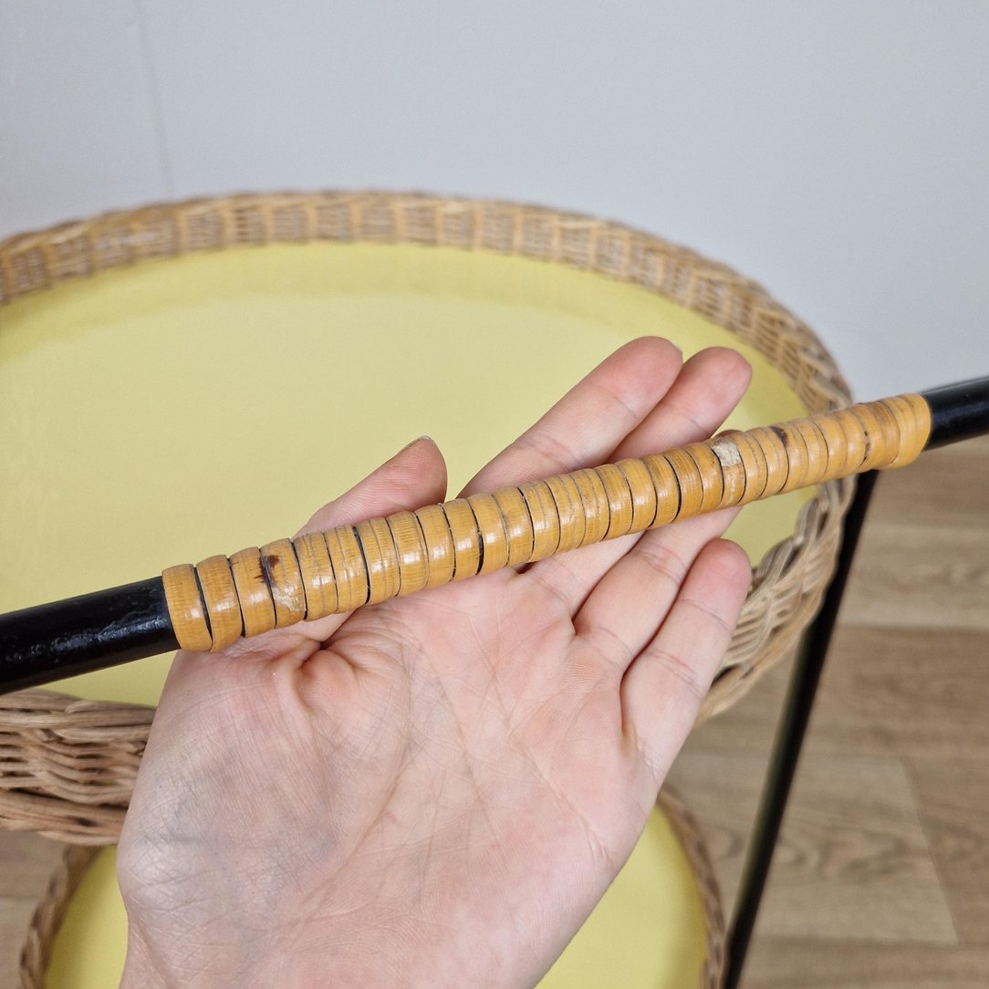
Operator: Work out how far the ribbed bamboo grip at (530, 519) is from the camera's viewpoint. (in mm)
Robot: 376
Operator: What distance separates the spot at (389, 383) from the ribbed bamboo grip at (530, 519), in mm?
Robot: 167
Operator: please estimate depth for the spot at (64, 500)
(in mm)
Robot: 471
Operator: Give an estimate of the distance between the spot at (64, 500) and the spot at (218, 672). (in mm)
Robot: 126
Operator: What's the z-distance of the spot at (218, 672) from the camera, in mm?
Robot: 373
Operator: Depth of the spot at (643, 391) from the viewer, in mm?
Robot: 432
Operator: Find out if the spot at (389, 383) is farther than 300 mm from the camera
Robot: yes
